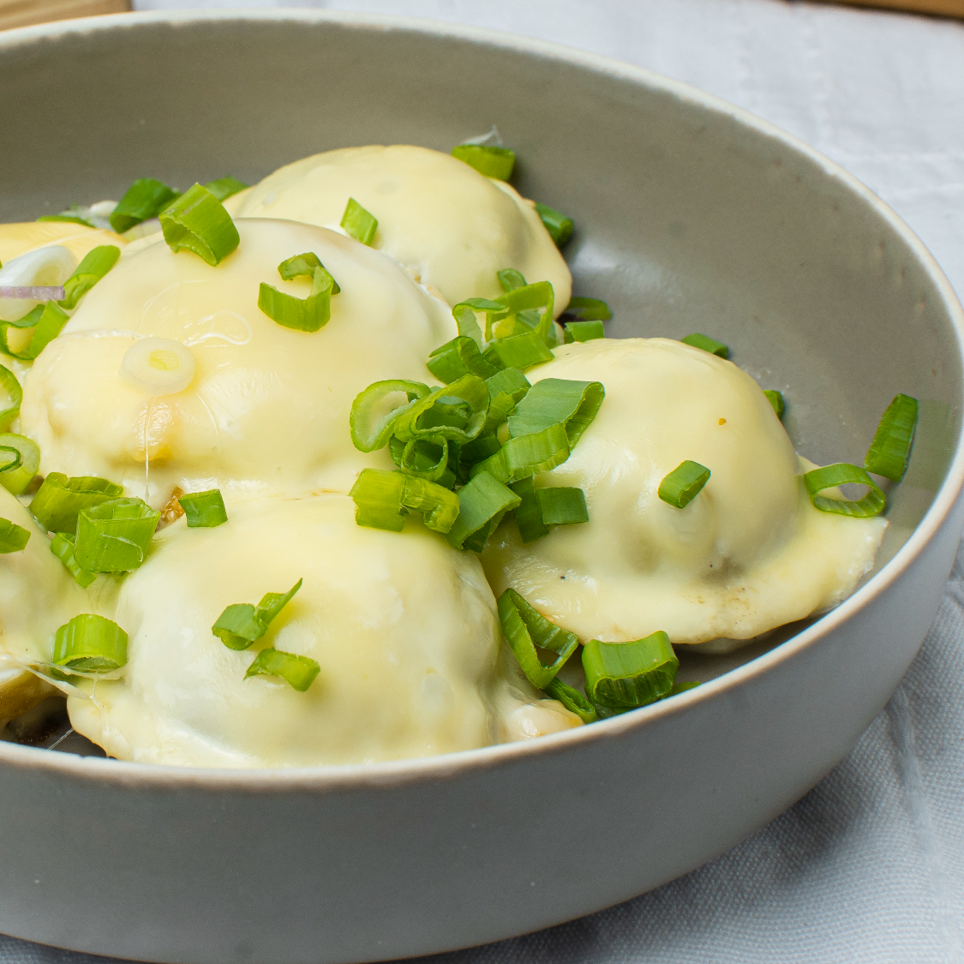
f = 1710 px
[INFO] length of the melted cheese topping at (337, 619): 6.5 cm.
